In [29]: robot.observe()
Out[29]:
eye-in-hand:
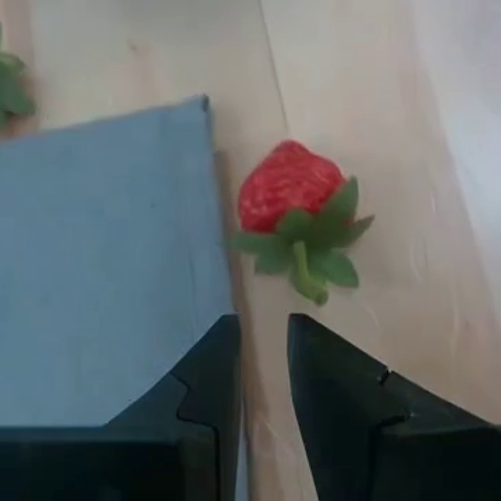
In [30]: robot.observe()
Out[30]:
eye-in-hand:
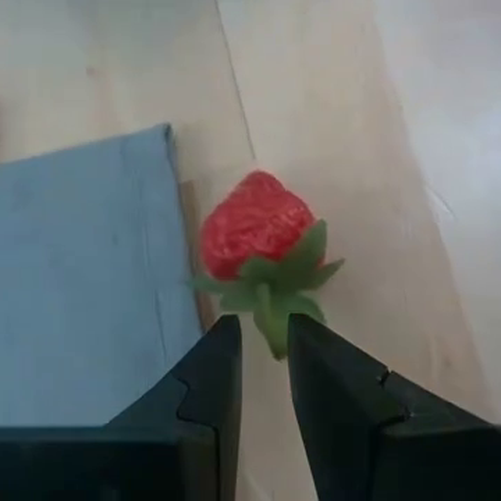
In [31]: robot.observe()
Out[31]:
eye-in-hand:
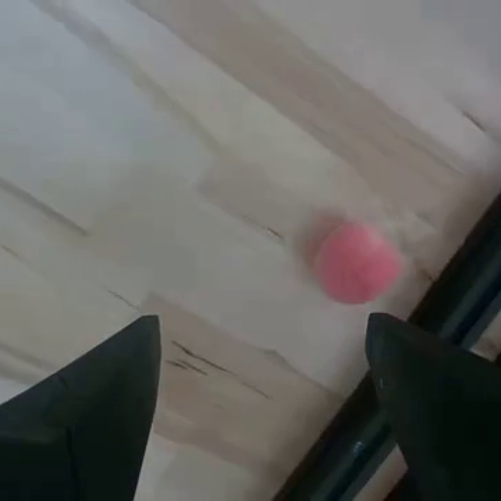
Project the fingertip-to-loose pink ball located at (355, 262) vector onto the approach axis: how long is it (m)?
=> Estimated 0.085 metres.
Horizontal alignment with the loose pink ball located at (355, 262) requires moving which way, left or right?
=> Right.
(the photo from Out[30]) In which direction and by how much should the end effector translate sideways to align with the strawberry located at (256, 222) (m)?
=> Around 0.002 metres to the left.
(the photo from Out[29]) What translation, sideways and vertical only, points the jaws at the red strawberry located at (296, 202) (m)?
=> The move is 0.008 metres to the right and 0.027 metres up.
